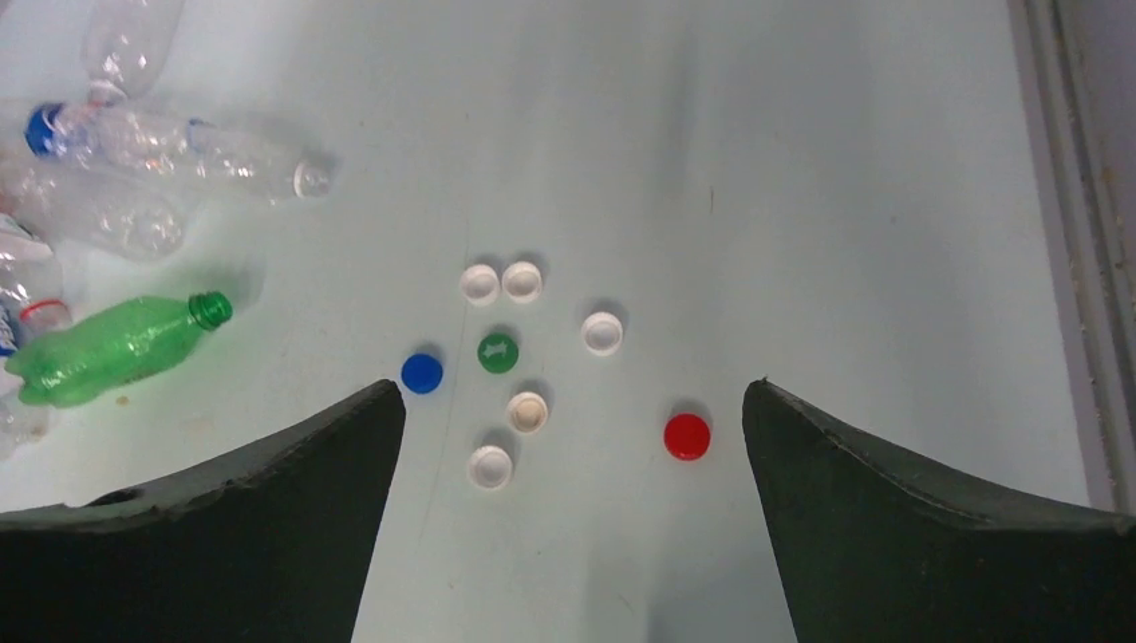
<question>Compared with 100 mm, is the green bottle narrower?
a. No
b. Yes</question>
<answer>b.</answer>
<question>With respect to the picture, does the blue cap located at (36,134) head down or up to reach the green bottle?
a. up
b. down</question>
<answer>b.</answer>
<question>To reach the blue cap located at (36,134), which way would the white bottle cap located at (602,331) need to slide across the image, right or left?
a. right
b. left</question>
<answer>b.</answer>
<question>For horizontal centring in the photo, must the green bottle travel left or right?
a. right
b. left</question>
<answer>a.</answer>
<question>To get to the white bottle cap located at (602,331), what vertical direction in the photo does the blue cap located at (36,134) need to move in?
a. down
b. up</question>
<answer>a.</answer>
